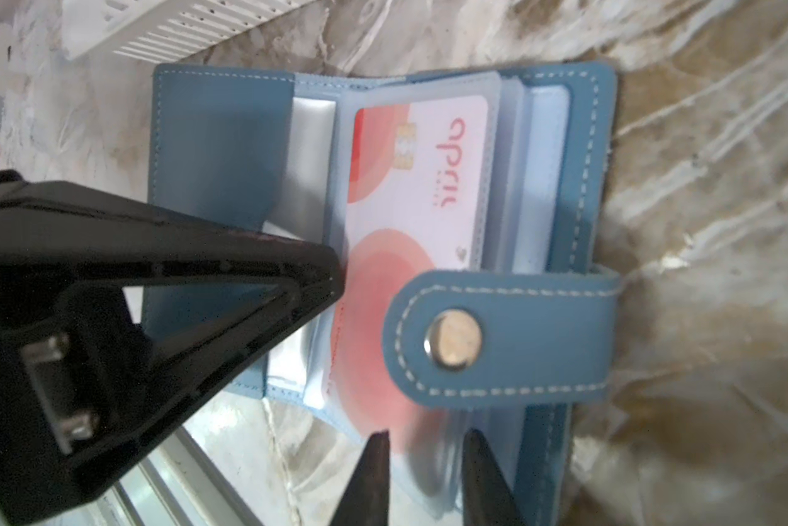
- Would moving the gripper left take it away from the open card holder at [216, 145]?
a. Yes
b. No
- b. No
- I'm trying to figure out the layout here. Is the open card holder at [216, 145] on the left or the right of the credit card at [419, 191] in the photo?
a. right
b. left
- b. left
